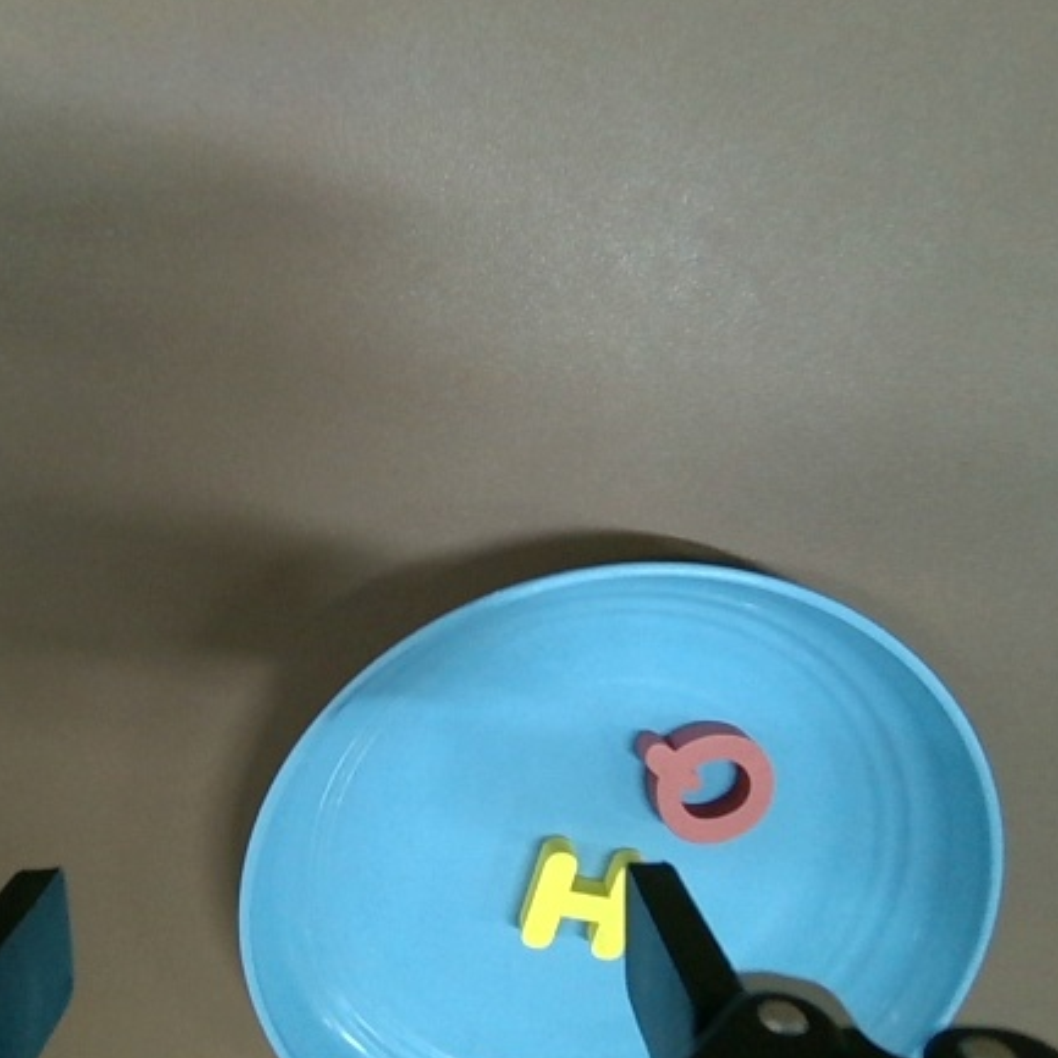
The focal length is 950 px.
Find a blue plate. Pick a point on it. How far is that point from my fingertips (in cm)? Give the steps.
Where the fingertips would meet: pixel (348, 878), depth ≈ 16.4 cm
Blue plate: pixel (406, 924), depth ≈ 26.3 cm
Ahead = object depth - fingertip depth = 26.3 - 16.4 = 9.9 cm
Right of the fingertips ≈ 1.0 cm
Down from the fingertips ≈ 4.9 cm
Straight-line distance = √(ahead² + right² + down²) = √(9.9² + 1.0² + 4.9²) = 11.1 cm
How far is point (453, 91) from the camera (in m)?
0.206
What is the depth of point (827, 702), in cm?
24.6
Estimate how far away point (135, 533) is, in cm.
23.2
